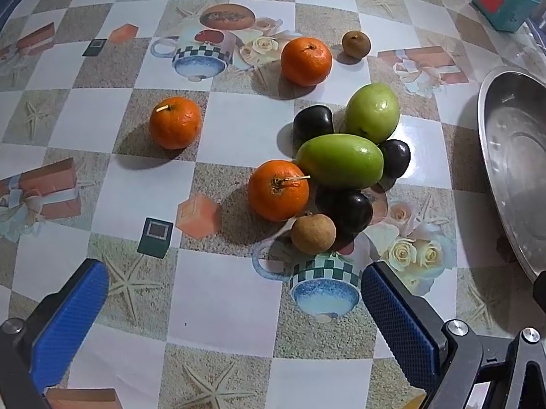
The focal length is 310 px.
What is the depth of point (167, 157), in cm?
21.5
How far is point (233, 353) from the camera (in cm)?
16.2
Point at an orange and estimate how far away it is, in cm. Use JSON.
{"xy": [305, 59], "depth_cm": 20.6}
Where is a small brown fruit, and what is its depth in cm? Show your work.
Position in the image: (314, 233)
Edge pixels: (311, 215), (316, 254)
Size in the image = sqrt((316 - 311)**2 + (254 - 215)**2) = 39 px
Actual size ~ 2.3 cm
Depth = focal length * actual size / size in the image = 310 * 2.3 / 39 = 18.3 cm
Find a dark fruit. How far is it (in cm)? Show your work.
Position in the image: (314, 121)
Edge pixels: (293, 127), (332, 116)
Size in the image = sqrt((332 - 293)**2 + (127 - 116)**2) = 41 px
Actual size ~ 2.8 cm
Depth = focal length * actual size / size in the image = 310 * 2.8 / 41 = 21.2 cm
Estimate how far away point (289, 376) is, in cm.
15.4
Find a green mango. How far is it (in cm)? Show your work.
Position in the image: (335, 159)
Edge pixels: (339, 133), (339, 188)
Size in the image = 188 - 133 = 55 px
Actual size ~ 3.4 cm
Depth = focal length * actual size / size in the image = 310 * 3.4 / 55 = 19.2 cm
